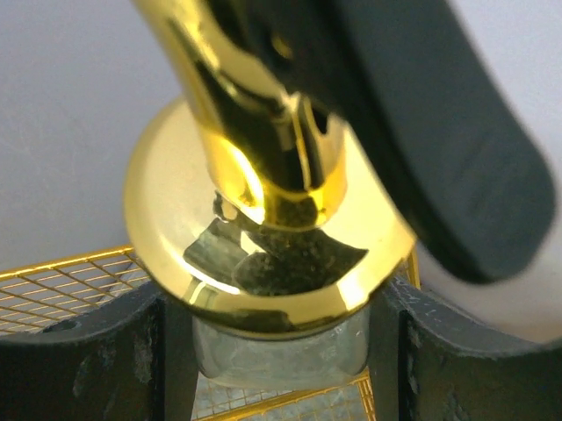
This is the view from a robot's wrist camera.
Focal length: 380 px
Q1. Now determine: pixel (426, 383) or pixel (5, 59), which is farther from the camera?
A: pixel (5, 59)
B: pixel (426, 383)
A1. A

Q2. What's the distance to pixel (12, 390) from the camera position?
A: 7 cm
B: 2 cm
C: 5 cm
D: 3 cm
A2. C

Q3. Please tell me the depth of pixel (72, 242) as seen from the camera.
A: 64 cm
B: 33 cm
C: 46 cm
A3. B

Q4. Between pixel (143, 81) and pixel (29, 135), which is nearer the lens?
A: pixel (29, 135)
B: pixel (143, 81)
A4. A

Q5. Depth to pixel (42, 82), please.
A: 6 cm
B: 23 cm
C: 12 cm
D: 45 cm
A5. B

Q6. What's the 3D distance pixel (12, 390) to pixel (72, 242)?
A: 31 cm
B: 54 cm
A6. A

